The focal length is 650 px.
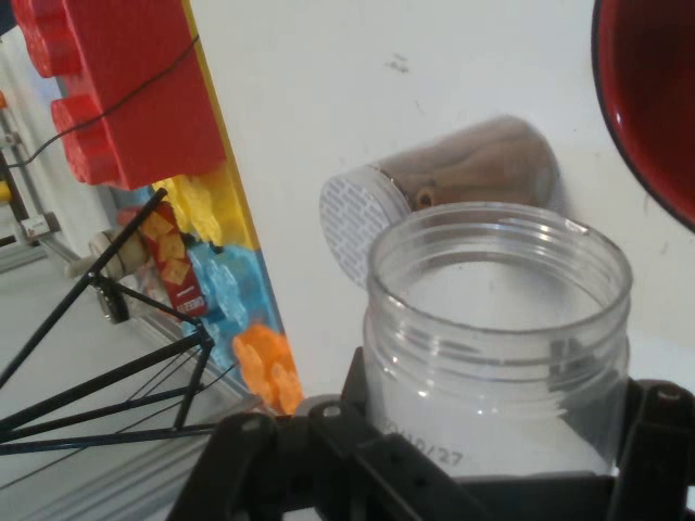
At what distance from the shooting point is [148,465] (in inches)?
41.19

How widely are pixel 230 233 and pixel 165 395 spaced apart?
0.417 metres

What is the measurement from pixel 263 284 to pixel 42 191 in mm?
1077

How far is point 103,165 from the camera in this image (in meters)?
0.862

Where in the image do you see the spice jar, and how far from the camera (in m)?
(434, 195), 0.322 m

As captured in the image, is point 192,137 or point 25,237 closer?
point 192,137

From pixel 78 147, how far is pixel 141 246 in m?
0.282

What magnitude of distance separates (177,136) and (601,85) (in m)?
0.721

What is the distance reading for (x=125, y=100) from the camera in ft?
2.777

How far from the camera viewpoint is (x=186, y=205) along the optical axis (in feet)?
3.456

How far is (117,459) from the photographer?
1.090m

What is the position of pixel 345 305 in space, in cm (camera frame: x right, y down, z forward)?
(-0.6, 4.4, 61.9)

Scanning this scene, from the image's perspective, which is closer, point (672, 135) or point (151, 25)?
point (672, 135)

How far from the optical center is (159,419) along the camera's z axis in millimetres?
1230

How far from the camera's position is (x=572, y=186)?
357 millimetres

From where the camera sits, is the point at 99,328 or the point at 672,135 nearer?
the point at 672,135

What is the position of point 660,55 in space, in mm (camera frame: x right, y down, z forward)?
(121, -80, 260)

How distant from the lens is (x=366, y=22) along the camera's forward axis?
445 millimetres
